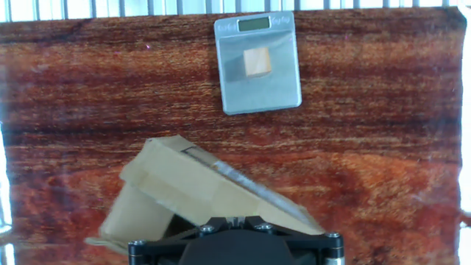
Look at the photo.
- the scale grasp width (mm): 106
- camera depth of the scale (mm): 442
